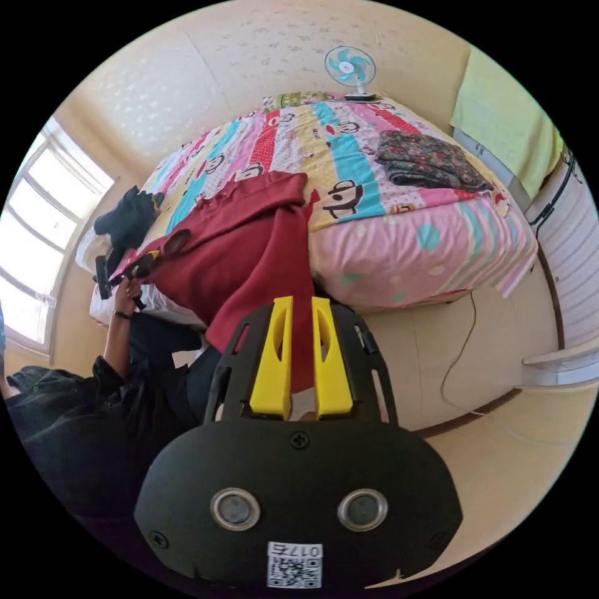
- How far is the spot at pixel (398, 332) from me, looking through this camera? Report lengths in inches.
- 33.7 in
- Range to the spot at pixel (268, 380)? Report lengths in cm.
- 6.8 cm
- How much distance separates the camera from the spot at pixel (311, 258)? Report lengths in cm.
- 38.8 cm
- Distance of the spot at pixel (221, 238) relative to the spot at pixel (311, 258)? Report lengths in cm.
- 24.2 cm
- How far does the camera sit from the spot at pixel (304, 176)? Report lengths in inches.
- 17.9 in
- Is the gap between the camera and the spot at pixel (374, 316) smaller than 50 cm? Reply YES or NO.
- NO
